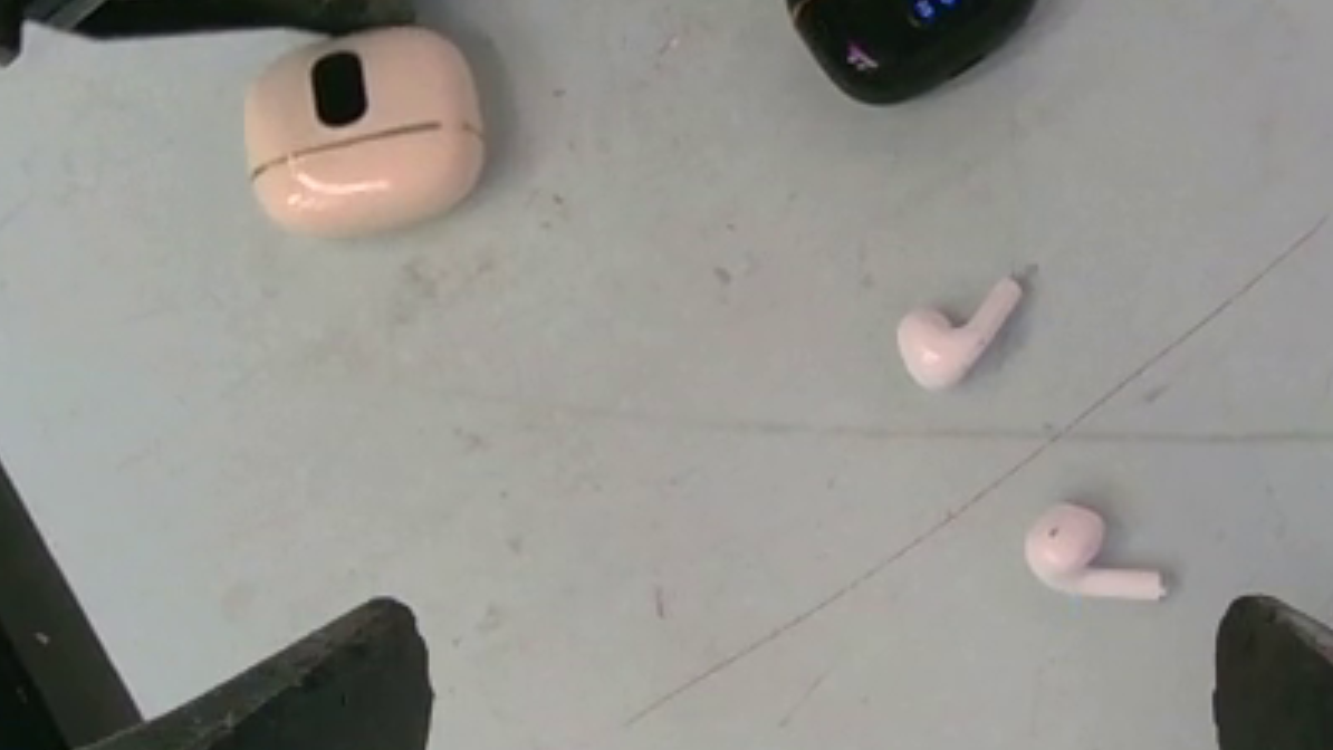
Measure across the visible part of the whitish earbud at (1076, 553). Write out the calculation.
True size ~ 2.4 cm
Opposite edges: (1040, 519), (1123, 597)
Size in pixels = sqrt((1123 - 1040)**2 + (597 - 519)**2) = 114 px
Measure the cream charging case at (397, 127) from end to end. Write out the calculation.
True size ~ 5.3 cm
Opposite edges: (250, 152), (481, 114)
Size in pixels = sqrt((481 - 250)**2 + (152 - 114)**2) = 234 px
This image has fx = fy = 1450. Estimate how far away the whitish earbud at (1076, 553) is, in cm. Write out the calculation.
Distance from the camera = focal length * true size / size in pixels = 1450 * 2.4 / 114 = 30.5 cm
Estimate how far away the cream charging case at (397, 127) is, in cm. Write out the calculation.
Distance from the camera = focal length * true size / size in pixels = 1450 * 5.3 / 234 = 32.8 cm
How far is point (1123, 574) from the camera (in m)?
0.308
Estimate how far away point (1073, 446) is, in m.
0.319
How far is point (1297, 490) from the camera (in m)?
0.313
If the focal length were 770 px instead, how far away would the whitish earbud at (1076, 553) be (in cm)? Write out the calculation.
Distance from the camera = focal length * true size / size in pixels = 770 * 2.4 / 114 = 16.2 cm
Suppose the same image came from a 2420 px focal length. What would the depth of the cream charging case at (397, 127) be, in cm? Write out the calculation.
Distance from the camera = focal length * true size / size in pixels = 2420 * 5.3 / 234 = 54.8 cm
